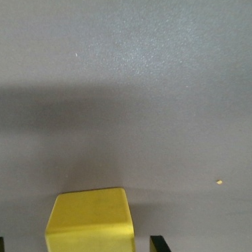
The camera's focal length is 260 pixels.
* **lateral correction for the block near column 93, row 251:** Right by 10 millimeters.
